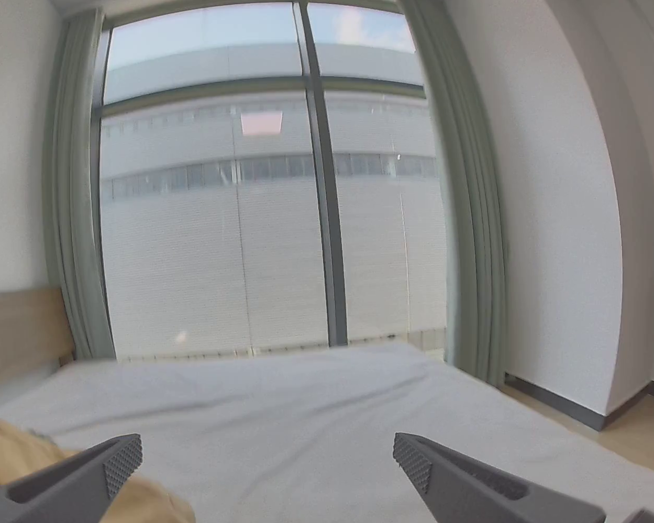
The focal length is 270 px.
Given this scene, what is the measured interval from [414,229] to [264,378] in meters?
1.213

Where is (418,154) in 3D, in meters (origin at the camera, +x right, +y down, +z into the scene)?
(0.597, -0.685, 1.722)

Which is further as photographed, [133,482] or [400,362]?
[400,362]

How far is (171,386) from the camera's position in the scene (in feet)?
2.970

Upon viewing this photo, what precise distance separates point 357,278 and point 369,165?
67.7 centimetres

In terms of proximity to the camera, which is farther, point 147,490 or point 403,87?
point 403,87

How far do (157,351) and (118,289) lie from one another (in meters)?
0.451

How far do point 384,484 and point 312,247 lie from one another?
1312 millimetres

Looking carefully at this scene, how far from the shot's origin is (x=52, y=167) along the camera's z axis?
42.24 inches

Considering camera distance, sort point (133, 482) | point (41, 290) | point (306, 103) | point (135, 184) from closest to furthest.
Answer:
point (133, 482), point (41, 290), point (135, 184), point (306, 103)

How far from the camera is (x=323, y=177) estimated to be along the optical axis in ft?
5.018

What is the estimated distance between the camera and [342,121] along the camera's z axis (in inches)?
64.29

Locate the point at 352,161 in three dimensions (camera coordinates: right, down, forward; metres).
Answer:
(0.163, -0.591, 1.617)

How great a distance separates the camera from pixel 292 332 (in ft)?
5.124

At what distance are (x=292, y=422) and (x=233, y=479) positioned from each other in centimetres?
26.8

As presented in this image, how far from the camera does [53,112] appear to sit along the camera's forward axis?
1083 millimetres

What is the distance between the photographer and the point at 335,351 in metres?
1.378

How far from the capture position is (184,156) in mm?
1469

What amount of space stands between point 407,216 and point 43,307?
7.013 feet

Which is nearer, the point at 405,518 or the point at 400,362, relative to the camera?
the point at 405,518

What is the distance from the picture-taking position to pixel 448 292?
5.257 feet

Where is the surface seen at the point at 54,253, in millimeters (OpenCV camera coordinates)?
(-1545, -108, 1085)

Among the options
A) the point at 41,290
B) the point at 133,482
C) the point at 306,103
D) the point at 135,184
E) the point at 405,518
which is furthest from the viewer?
the point at 306,103
